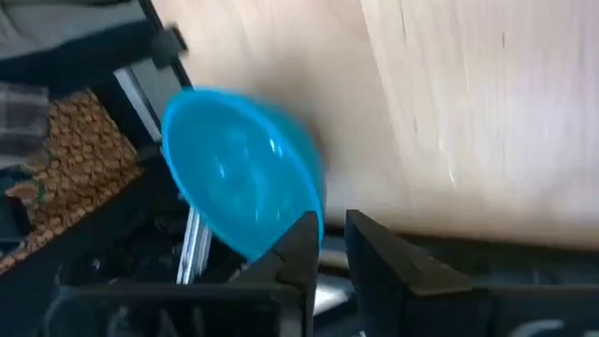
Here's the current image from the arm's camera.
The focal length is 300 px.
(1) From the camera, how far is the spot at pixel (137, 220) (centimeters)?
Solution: Maybe 48.2 centimeters.
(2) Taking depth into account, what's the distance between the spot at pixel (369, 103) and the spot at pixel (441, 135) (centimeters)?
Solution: I get 5.1 centimeters.
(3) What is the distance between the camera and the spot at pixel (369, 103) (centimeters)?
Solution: 20.5 centimeters, roughly.
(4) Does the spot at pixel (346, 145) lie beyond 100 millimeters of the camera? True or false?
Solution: true
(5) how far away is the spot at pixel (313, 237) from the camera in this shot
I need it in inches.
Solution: Around 3.2 inches.
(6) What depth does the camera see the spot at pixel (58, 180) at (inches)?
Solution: Roughly 42.2 inches.
